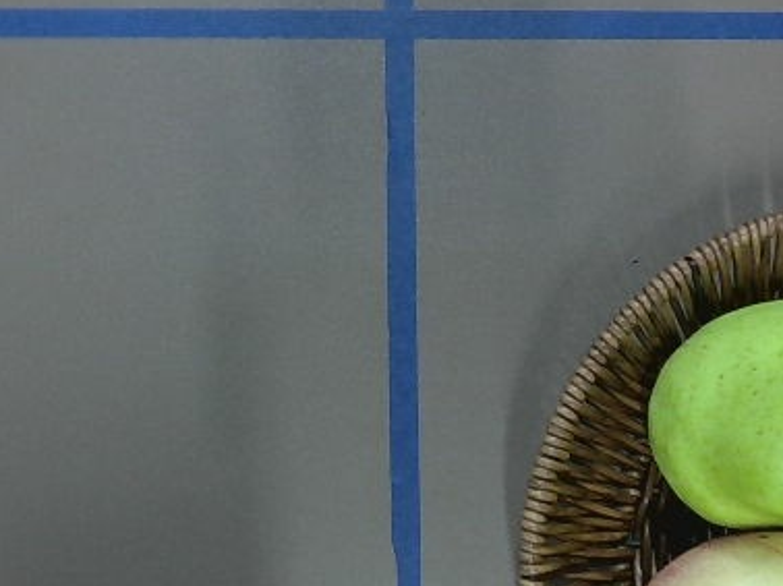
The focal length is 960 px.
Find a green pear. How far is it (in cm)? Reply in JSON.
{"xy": [777, 419], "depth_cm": 26.2}
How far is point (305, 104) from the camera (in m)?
0.334
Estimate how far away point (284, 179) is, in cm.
33.3
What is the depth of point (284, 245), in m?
0.332
